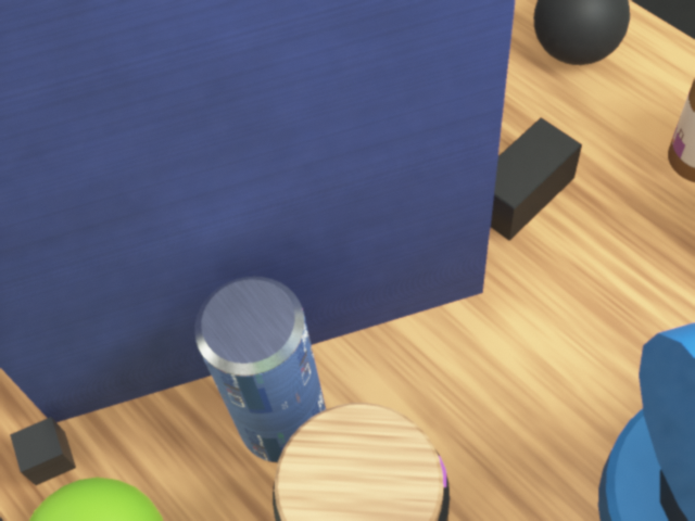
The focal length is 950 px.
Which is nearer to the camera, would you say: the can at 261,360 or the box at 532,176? Going with the can.
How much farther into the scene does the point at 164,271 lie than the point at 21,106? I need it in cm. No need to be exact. Roughly 12 centimeters farther from the camera.
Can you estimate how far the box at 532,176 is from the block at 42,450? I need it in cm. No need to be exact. ~34 centimeters
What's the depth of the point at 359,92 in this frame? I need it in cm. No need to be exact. Depth: 41 centimeters.
